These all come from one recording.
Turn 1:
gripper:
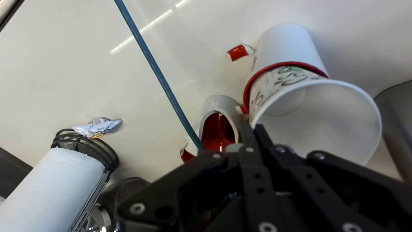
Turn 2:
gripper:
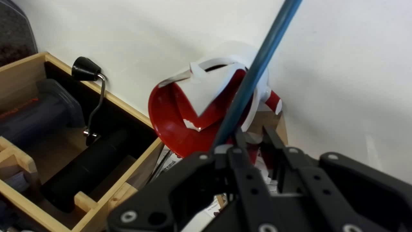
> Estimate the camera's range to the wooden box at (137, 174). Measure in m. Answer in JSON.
{"result_m": 0.322}
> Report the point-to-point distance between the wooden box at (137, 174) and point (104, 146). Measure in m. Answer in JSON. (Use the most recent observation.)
{"result_m": 0.070}
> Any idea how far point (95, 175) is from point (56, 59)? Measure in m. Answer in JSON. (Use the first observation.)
{"result_m": 0.273}
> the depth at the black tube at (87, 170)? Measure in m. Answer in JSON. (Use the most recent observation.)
{"result_m": 0.316}
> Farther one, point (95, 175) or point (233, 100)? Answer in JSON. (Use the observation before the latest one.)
{"result": "point (95, 175)"}
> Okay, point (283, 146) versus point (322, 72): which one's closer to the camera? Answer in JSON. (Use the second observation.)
{"result": "point (283, 146)"}
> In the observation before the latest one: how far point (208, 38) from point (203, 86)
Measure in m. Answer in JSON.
{"result_m": 0.087}
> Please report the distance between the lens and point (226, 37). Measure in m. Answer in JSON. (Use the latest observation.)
{"result_m": 0.255}
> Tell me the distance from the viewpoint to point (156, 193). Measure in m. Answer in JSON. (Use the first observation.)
{"result_m": 0.093}
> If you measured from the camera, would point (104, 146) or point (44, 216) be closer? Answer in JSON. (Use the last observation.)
{"result": "point (44, 216)"}
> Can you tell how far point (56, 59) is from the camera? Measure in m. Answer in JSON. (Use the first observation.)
{"result_m": 0.423}
